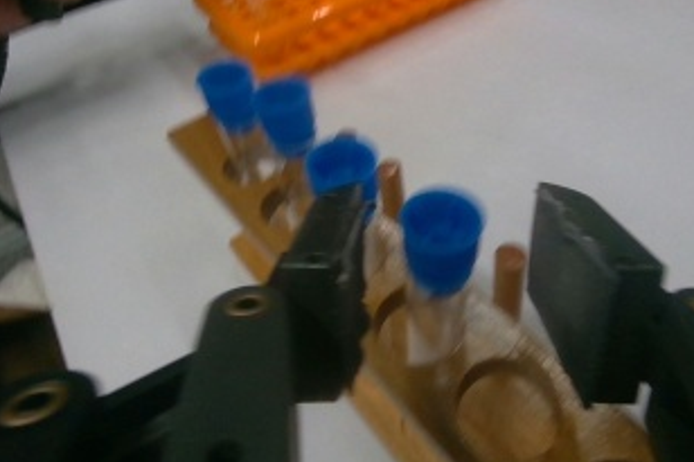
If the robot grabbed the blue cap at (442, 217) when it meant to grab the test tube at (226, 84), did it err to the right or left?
right
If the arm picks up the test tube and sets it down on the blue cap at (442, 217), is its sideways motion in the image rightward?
yes
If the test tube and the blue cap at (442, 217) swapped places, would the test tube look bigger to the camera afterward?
yes
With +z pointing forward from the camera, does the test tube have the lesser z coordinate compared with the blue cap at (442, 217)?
no
